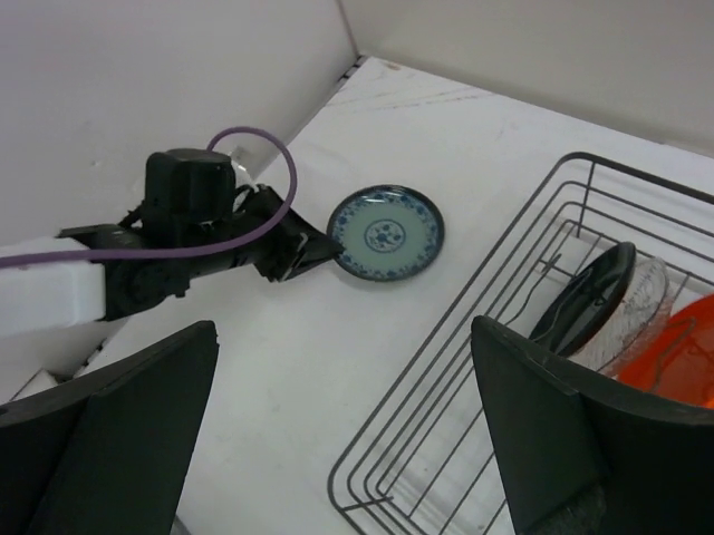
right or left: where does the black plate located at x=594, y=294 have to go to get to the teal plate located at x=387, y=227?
left
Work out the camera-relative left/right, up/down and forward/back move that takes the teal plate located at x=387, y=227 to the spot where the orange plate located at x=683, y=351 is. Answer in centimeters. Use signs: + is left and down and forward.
-24.0, 12.6, -21.1
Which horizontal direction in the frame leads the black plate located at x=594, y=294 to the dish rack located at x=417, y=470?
left
